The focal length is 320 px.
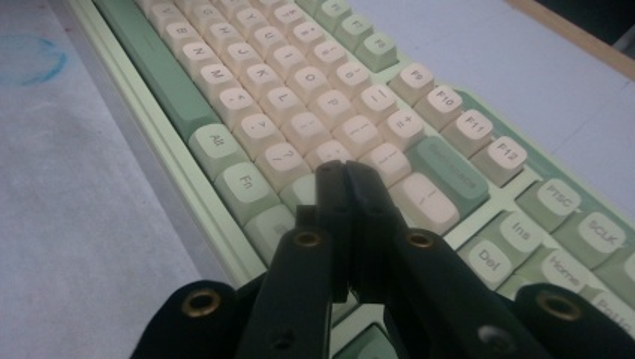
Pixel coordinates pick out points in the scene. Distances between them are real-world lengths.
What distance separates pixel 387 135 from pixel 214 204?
80 mm

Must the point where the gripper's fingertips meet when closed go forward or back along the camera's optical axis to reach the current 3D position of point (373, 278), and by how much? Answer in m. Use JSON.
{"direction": "back", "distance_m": 0.034}

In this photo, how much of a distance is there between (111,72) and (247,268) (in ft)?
0.401

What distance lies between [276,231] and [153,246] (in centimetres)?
5.6

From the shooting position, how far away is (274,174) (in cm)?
12.8

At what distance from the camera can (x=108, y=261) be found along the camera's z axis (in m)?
0.126

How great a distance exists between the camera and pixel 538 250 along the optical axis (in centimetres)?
12.5

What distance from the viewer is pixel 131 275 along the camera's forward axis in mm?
125

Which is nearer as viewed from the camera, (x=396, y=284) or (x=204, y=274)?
(x=396, y=284)

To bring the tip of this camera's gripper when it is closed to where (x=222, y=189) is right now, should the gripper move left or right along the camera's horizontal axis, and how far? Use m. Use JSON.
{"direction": "left", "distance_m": 0.044}

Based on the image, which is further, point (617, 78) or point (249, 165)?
point (617, 78)

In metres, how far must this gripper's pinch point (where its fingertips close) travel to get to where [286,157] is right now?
0.031

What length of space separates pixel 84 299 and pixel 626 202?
284 millimetres

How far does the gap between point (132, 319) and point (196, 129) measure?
77mm

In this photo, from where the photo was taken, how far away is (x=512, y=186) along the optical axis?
5.65 inches

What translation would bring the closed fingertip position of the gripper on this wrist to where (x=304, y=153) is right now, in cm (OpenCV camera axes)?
(-1.3, -1.5, 2.8)

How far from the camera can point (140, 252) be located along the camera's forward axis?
0.130 meters

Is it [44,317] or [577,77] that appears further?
[577,77]

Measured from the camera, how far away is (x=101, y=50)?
16.3cm

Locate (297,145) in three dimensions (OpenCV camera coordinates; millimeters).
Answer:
(-7, -15, 139)

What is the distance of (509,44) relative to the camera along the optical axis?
0.273 m

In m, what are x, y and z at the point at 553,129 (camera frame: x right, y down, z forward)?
(0.165, -0.035, 0.220)

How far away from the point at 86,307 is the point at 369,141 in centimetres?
12.7

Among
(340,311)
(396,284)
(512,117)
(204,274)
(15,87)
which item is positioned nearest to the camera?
(396,284)

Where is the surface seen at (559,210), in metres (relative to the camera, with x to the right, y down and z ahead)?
(0.100, 0.012, 0.130)

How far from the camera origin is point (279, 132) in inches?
5.52

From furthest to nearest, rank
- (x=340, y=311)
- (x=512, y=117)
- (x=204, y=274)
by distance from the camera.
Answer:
(x=512, y=117) > (x=204, y=274) > (x=340, y=311)
